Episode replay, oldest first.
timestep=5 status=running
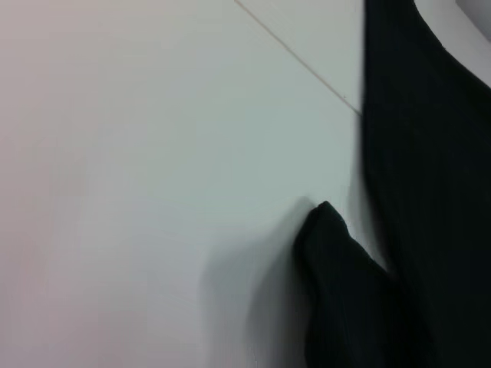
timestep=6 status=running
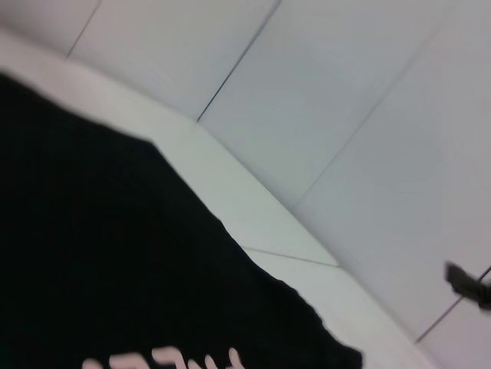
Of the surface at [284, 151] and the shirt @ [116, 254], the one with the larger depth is the surface at [284, 151].
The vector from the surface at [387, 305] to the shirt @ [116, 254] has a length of 655 mm.
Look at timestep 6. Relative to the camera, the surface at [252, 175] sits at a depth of 1114 mm.
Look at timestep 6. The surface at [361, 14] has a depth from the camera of 1050 mm.
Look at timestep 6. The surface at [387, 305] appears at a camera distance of 914 mm.
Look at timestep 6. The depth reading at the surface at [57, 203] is 433 mm.
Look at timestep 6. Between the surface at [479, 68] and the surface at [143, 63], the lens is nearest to the surface at [479, 68].
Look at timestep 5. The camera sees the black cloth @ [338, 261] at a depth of 273 mm.
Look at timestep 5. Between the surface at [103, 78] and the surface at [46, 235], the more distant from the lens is the surface at [103, 78].
